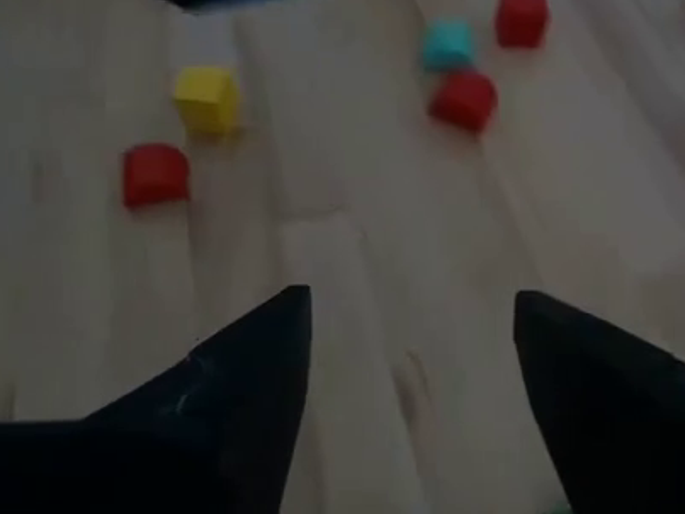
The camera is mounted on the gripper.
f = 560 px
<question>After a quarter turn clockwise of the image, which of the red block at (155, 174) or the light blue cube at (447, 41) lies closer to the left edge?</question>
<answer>The red block.</answer>
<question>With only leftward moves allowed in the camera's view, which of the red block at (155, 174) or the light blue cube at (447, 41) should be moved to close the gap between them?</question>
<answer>The light blue cube.</answer>
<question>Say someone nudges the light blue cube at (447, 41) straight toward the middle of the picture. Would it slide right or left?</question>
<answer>Left.</answer>
